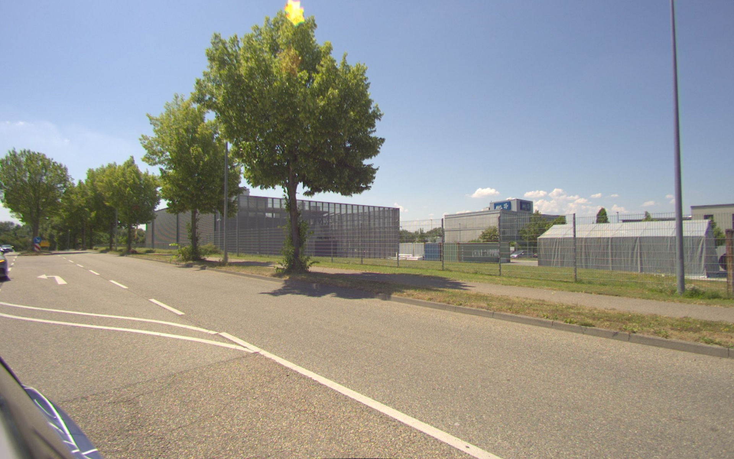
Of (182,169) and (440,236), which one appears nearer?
(440,236)

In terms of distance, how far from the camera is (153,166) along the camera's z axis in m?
20.9

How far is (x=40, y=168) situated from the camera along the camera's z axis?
4359 centimetres

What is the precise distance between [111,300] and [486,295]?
9034 millimetres

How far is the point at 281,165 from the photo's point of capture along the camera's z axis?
1386cm

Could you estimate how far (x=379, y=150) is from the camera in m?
13.2

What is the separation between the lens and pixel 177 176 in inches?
761

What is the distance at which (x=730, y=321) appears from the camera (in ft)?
19.2

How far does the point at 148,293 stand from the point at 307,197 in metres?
6.32

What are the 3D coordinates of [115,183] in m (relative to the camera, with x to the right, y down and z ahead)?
(-21.71, -3.81, 33.68)

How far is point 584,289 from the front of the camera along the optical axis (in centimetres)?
1003

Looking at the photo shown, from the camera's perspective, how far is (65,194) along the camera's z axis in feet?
141

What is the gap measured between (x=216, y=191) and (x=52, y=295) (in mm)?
9702

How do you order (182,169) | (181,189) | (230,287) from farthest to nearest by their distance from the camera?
(181,189) > (182,169) > (230,287)

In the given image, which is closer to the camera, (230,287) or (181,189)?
(230,287)

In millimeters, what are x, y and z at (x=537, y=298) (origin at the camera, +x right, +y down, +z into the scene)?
(3966, 1544, 8569)

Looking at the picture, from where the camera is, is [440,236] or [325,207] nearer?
[440,236]

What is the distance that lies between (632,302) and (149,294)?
38.5 ft

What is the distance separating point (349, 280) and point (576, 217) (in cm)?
726

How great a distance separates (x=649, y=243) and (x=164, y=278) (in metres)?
34.1

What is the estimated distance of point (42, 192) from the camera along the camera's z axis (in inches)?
1627

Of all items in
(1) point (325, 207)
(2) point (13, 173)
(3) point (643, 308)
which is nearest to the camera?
(3) point (643, 308)

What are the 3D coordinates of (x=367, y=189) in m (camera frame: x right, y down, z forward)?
(0.19, -1.22, 12.52)
